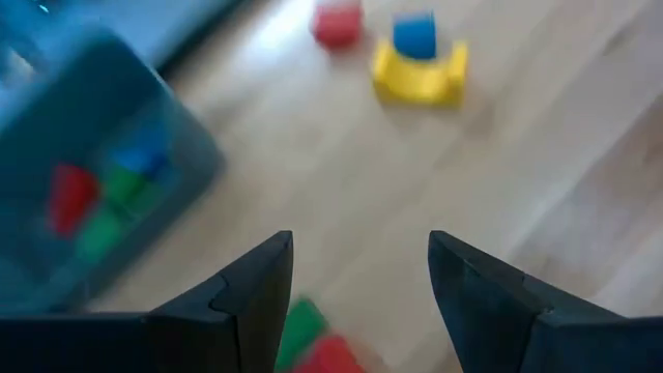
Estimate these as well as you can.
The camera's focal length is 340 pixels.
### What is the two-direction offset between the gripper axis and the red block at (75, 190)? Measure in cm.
Left: 24.4 cm, down: 4.8 cm.

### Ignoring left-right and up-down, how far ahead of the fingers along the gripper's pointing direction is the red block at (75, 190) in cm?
About 18.5 cm.

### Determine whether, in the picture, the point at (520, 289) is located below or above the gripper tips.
Below.

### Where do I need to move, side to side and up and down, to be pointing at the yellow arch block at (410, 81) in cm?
Right: 4.5 cm, up: 4.6 cm.

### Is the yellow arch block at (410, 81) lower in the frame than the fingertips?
No.

